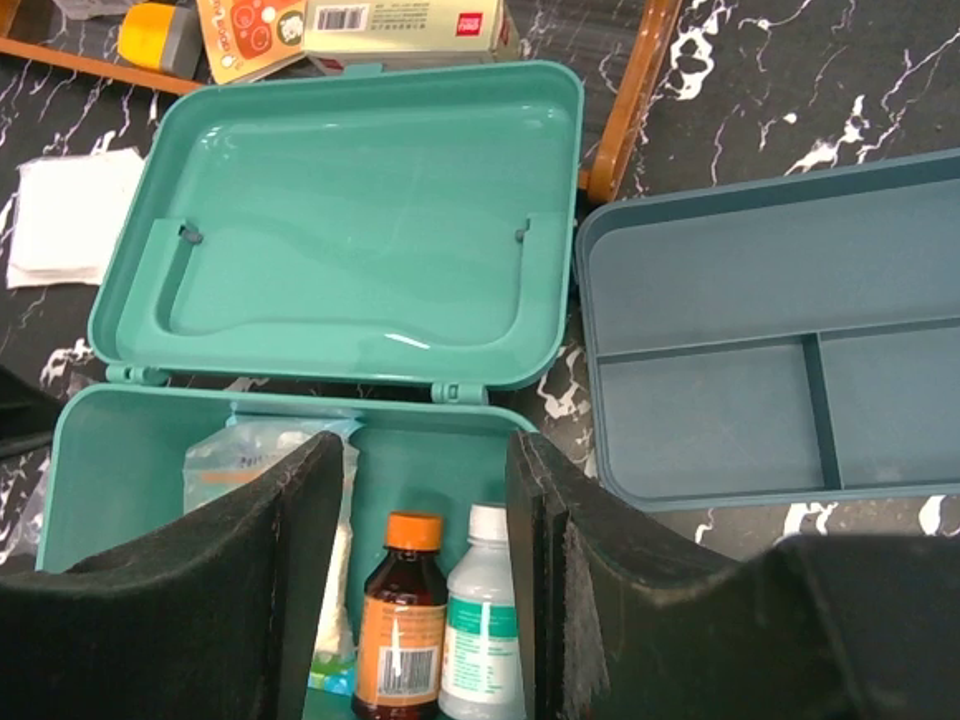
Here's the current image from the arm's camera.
the white bottle at (480, 694) distance to camera	0.298 m
the blue tray at (785, 330) left or right of hand	right
fingertip approach distance the blue tray at (785, 330)	0.141 m
the brown bottle at (403, 619) distance (gripper tips)	0.193 m
the white bottle at (480, 694) lateral side vs the fingertips	right
